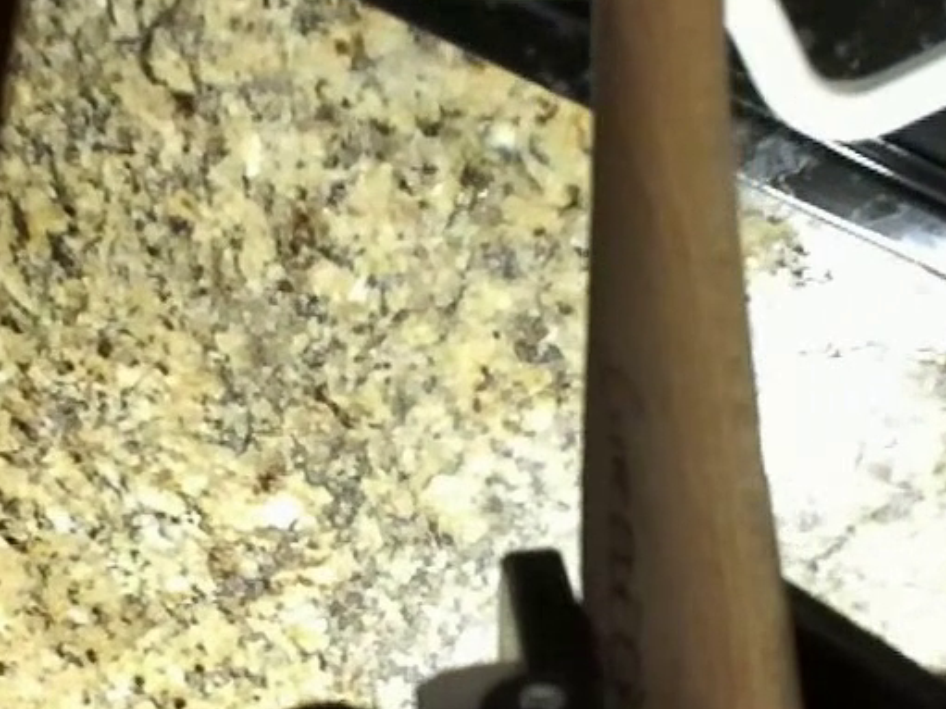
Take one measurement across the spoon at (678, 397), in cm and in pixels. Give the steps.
True size ~ 1.8 cm
Opposite edges: (588, 404), (756, 391)
Apparent size = sqrt((756 - 588)**2 + (404 - 391)**2) = 169 px
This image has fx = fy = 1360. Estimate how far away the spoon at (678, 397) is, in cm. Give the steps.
Depth = focal length * true size / apparent size = 1360 * 1.8 / 169 = 14.5 cm
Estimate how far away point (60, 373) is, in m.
0.485
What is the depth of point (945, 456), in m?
0.432
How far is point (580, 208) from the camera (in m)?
0.404
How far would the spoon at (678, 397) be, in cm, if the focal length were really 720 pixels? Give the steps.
Depth = focal length * true size / apparent size = 720 * 1.8 / 169 = 7.7 cm
